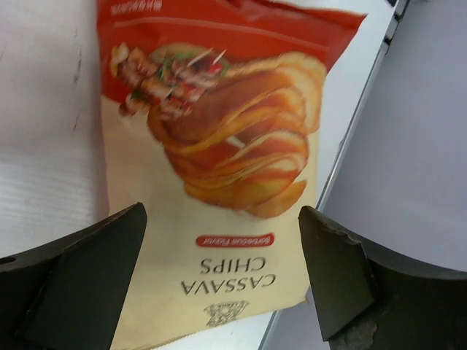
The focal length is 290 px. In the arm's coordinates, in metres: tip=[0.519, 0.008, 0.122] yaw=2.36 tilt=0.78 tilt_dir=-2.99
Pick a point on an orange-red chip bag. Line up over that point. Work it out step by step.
Orange-red chip bag: at (213, 83)
Where the gripper would land: (206, 200)
Offset right in the image ≈ 0.008 m
Offset up in the image ≈ 0.064 m
Image right, in the arm's axes = (cos(yaw), sin(yaw)) = (cos(2.36), sin(2.36)) = (-0.710, 0.704)
Image up, in the arm's axes = (-sin(yaw), cos(yaw)) = (-0.704, -0.710)
Move = offset right * image right + offset up * image up = 0.008 * (-0.710, 0.704) + 0.064 * (-0.704, -0.710) = (-0.051, -0.040) m
Goal = tip + move = (0.519, 0.008) + (-0.051, -0.040) = (0.468, -0.032) m
Distance to move = sqrt((-0.051)^2 + (-0.040)^2) = 0.065 m
Lined up before the move (within 0.02 m)? 0.065 >= 0.02, so no
